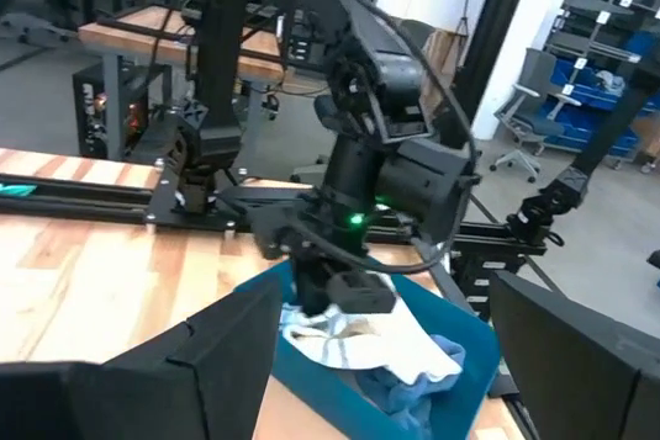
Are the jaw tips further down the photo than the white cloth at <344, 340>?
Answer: no
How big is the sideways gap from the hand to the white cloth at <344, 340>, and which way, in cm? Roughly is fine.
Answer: 2 cm left
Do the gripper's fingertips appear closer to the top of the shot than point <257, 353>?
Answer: yes
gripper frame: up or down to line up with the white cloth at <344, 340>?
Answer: down
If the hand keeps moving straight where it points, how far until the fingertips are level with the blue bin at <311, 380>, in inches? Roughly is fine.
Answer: about 8 in
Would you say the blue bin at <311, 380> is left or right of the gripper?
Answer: left
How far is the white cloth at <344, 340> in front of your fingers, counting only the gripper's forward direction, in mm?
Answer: about 217 mm
